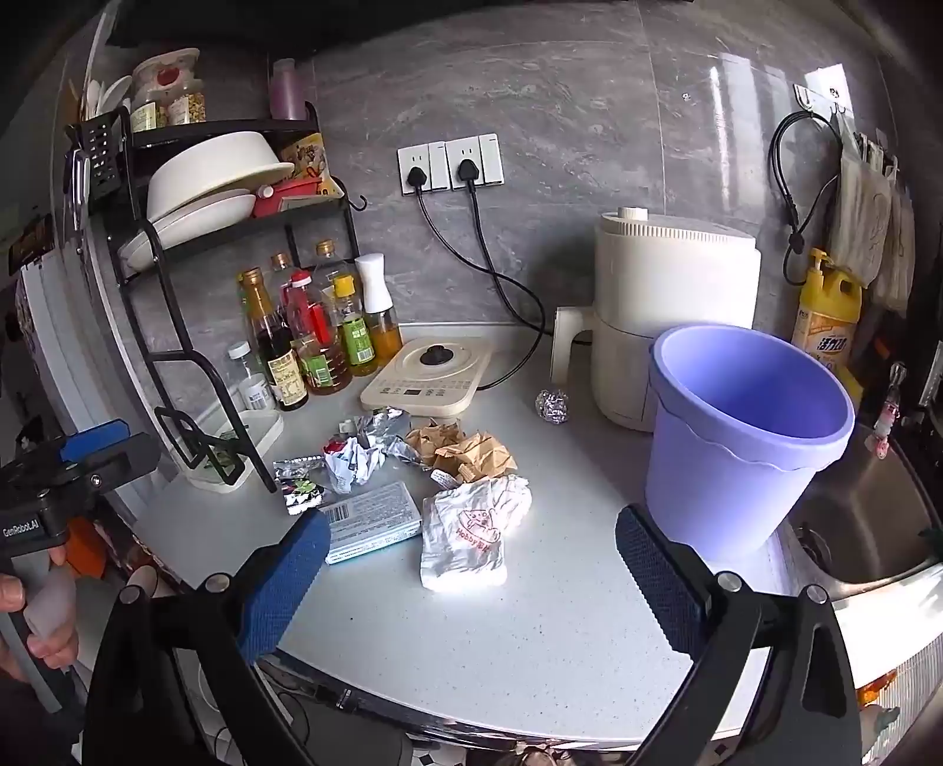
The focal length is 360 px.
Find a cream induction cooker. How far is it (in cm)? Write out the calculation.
Position in the image: (434, 376)
Opposite edges: (376, 376), (481, 377)
Apparent span = √((481 − 376)² + (377 − 376)²) = 105 px
Real span ≈ 16.4 cm
Depth = focal length × real span / apparent span = 360 × 16.4 / 105 = 56.2 cm
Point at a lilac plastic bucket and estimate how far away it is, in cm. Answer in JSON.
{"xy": [751, 416], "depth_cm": 28.6}
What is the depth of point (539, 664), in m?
0.22
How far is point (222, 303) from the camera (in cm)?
52.9
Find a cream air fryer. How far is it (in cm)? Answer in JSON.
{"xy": [666, 272], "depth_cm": 29.8}
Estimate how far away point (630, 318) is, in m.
0.34
